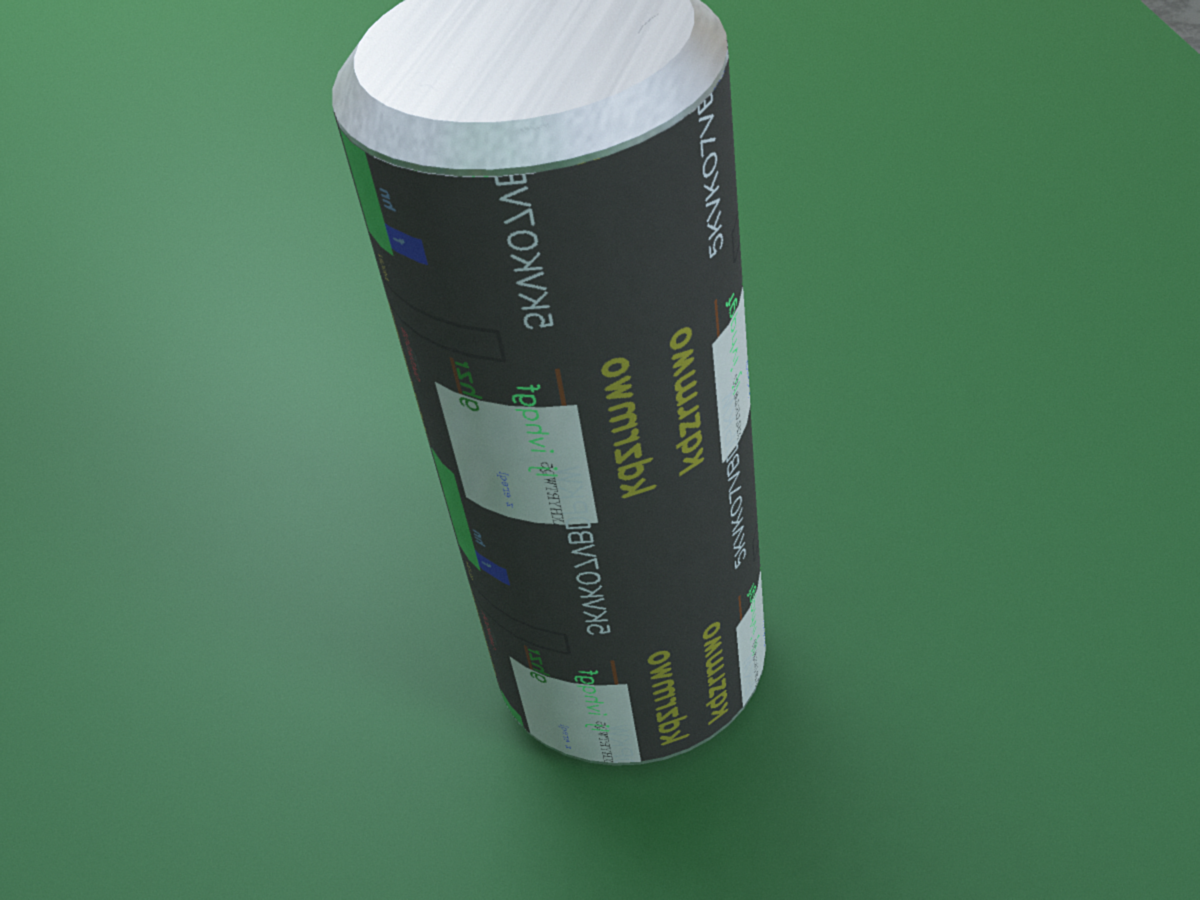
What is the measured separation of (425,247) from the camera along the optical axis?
0.173 metres

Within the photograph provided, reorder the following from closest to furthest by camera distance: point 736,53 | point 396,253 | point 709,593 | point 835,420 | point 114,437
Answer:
point 396,253, point 709,593, point 835,420, point 114,437, point 736,53

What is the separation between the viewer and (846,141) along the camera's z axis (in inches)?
15.64

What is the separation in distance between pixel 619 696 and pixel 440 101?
0.110m

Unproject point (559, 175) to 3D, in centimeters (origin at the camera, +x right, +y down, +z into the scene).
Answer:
(-0.5, -3.3, 16.1)

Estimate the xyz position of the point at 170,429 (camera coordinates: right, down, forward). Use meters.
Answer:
(-0.108, -0.005, 0.339)

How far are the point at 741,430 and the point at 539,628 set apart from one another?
0.155 feet

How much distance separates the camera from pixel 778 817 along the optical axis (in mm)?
239

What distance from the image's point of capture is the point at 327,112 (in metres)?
0.450

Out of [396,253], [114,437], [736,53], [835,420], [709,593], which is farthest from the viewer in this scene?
[736,53]

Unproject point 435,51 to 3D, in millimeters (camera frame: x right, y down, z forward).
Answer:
(-21, -52, 176)

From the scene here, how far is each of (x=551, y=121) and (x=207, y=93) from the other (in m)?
0.348

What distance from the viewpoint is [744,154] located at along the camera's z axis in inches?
15.71

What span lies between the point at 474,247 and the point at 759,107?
0.884ft

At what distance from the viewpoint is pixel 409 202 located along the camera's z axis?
16.9 centimetres

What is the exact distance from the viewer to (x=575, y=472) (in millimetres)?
195

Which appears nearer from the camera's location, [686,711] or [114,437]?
[686,711]

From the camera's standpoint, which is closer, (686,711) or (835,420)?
(686,711)

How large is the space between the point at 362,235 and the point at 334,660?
0.157m

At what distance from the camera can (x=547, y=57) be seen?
0.560ft

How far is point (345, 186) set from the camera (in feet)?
1.358

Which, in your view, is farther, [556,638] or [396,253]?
[556,638]
